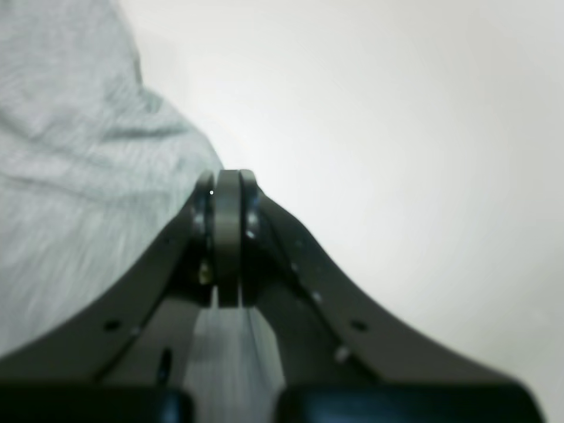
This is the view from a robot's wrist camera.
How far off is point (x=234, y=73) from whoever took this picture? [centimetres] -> 18 centimetres
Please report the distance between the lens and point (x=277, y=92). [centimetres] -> 19 centimetres
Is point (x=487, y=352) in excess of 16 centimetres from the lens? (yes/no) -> yes
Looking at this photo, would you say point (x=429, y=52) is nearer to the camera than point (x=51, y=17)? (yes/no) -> no
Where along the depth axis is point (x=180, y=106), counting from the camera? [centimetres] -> 17 centimetres
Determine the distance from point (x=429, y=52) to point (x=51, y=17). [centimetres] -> 22 centimetres
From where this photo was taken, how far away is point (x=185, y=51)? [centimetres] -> 18 centimetres
